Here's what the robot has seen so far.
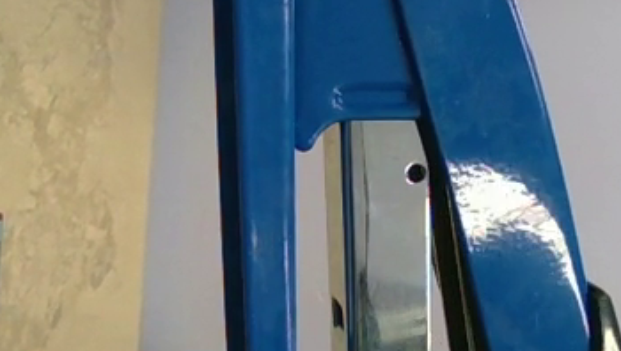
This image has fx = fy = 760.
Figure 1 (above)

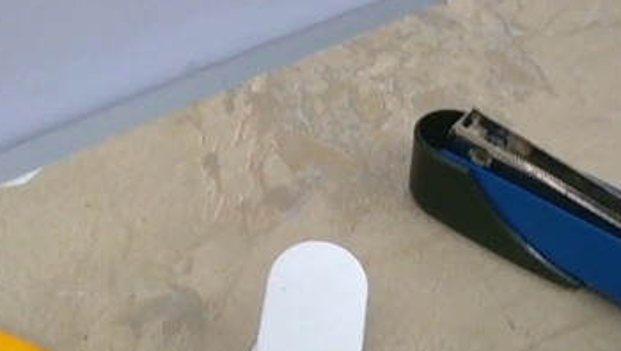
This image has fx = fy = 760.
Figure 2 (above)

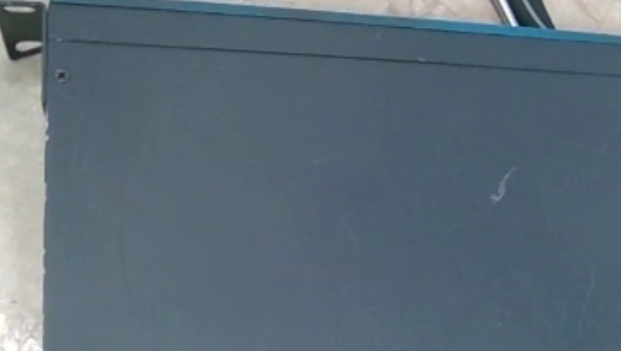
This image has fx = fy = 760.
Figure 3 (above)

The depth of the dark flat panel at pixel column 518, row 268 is 0.319 metres.
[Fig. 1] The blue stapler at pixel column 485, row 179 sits 0.134 metres from the camera.
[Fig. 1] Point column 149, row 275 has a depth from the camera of 0.755 metres.
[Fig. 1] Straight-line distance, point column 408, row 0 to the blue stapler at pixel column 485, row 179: 0.033 metres.
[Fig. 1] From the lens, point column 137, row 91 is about 0.706 metres away.
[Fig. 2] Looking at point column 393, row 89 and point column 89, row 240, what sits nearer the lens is point column 89, row 240.
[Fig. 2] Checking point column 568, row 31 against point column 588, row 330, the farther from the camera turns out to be point column 568, row 31.
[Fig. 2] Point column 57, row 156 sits 0.250 metres from the camera.
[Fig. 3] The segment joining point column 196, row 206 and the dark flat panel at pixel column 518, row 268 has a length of 0.137 metres.
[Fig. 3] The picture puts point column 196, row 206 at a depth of 0.294 metres.
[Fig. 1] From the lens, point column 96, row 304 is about 0.632 metres away.
